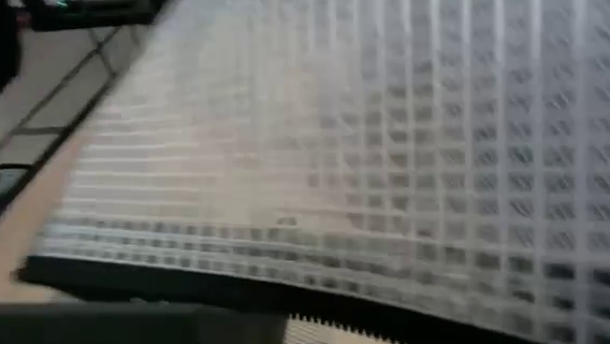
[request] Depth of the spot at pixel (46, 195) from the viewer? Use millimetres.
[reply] 355
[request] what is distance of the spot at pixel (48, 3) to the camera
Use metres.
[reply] 0.63
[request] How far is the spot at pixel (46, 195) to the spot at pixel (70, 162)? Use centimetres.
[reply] 5
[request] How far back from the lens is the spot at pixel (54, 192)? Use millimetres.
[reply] 356
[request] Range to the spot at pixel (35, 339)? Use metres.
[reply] 0.03
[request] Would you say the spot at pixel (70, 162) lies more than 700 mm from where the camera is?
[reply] No
